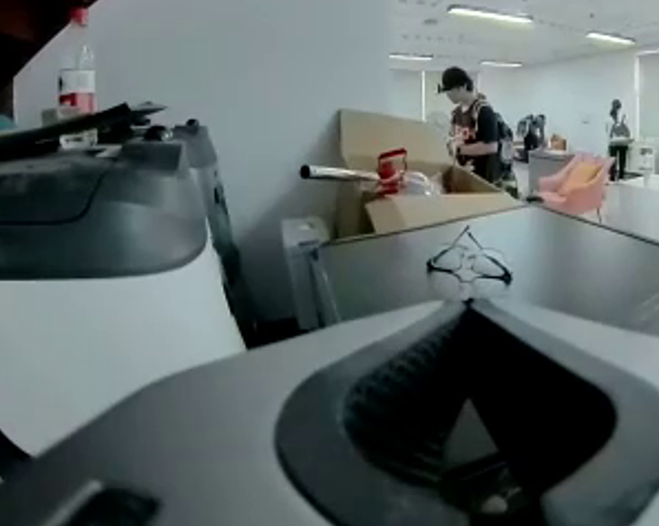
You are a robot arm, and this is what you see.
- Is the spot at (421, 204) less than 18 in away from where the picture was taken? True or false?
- False.
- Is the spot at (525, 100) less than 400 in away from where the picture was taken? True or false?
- True.
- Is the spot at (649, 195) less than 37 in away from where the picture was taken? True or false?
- False.
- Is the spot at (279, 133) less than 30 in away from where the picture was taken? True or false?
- False.
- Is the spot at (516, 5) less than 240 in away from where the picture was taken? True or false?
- True.
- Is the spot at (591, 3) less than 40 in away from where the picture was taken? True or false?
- False.
